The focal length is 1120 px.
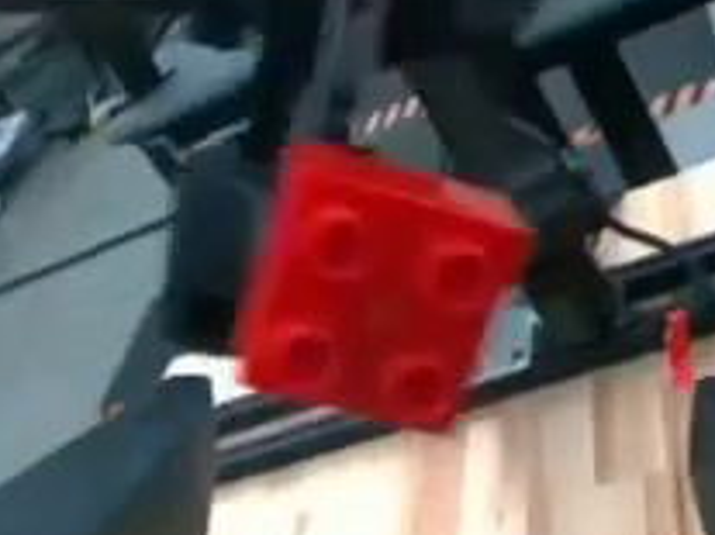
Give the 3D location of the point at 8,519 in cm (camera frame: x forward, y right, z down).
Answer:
(7.6, -2.3, 1.7)

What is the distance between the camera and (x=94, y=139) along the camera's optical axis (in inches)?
184.81

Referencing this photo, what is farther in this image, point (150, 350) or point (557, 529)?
point (150, 350)

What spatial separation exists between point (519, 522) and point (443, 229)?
0.55 meters

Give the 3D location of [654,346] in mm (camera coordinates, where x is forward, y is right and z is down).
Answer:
(714, 189, 50)

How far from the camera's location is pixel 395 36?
8.60 inches

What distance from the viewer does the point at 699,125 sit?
2.42m

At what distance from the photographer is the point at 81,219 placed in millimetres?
4069

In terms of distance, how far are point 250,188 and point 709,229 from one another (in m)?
0.61

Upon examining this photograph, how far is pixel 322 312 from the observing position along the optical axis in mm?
143

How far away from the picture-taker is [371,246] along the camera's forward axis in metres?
0.14

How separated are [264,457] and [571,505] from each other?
0.26 metres

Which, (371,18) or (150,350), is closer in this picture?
(371,18)

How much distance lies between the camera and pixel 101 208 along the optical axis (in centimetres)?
403.2

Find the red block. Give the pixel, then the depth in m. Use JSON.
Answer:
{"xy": [385, 284], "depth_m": 0.143}

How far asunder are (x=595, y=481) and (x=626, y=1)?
1.618ft

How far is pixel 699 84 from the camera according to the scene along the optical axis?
8.304 feet
